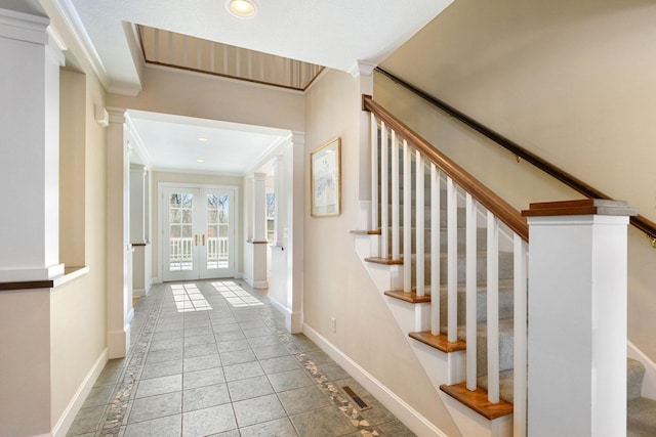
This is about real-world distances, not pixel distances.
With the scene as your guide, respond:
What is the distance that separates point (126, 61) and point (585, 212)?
2844mm

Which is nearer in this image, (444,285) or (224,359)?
(444,285)

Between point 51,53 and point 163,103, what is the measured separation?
1187 millimetres

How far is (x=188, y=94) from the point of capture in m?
2.91

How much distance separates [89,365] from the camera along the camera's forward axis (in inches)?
90.3

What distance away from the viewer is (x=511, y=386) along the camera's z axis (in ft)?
4.73

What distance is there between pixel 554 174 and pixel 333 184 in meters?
1.55

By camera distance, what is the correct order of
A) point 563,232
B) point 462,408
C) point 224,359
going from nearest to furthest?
point 563,232 < point 462,408 < point 224,359

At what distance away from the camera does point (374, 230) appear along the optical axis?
2.22 metres

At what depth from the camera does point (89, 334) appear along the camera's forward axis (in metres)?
2.30

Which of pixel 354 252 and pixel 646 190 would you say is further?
pixel 354 252

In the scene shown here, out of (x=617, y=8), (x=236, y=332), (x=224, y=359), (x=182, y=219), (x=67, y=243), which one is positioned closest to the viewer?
(x=617, y=8)

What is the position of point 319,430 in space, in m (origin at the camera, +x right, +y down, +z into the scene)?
(-0.05, 1.22, 1.83)

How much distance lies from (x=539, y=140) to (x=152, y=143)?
15.6 ft

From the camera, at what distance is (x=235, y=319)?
156 inches

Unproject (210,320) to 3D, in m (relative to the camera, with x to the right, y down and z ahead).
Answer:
(-1.45, 1.27, 3.92)

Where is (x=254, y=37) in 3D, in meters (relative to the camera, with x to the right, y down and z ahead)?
(-0.47, -1.16, 2.02)

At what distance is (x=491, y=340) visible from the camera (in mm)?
1352

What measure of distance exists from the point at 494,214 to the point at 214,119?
8.53ft

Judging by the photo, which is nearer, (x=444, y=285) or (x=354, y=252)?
(x=444, y=285)

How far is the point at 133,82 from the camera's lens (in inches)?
104

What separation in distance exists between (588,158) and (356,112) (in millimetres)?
1531

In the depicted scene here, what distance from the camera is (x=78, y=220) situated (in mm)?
2205
